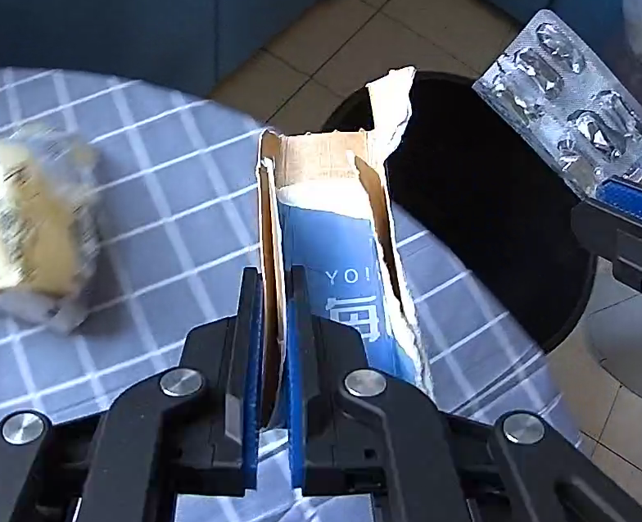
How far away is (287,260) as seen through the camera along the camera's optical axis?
113mm

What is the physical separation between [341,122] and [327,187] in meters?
0.221

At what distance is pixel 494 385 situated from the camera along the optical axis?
8.23 inches

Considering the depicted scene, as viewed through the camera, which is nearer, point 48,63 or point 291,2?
point 48,63

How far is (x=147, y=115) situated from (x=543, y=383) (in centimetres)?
22.3

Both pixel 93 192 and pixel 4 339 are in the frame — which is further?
pixel 93 192

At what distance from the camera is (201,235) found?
8.24 inches

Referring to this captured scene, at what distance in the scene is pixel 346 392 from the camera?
3.11 inches

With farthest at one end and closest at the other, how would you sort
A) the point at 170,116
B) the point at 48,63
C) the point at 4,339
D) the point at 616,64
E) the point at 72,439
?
the point at 616,64 → the point at 48,63 → the point at 170,116 → the point at 4,339 → the point at 72,439

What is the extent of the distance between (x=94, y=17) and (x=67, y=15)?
0.151ft

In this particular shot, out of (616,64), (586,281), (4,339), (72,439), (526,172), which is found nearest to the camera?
(72,439)

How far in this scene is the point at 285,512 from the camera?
179 mm

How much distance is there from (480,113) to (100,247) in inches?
11.93

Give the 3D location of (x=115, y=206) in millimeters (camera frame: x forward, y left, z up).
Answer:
(206, 89, 22)

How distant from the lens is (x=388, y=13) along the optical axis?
3.637 ft

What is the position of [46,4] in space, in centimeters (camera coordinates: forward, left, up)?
(41.8, 28.5, 25.7)

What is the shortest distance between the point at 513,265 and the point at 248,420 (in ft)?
1.382

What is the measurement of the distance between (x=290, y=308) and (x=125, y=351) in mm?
116

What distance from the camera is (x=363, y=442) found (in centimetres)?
7.4

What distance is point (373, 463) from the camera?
69mm

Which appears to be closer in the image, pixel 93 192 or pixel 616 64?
pixel 93 192

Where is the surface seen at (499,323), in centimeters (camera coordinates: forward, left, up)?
(21.9, -8.1, -3.0)

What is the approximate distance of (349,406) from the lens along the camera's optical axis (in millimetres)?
78
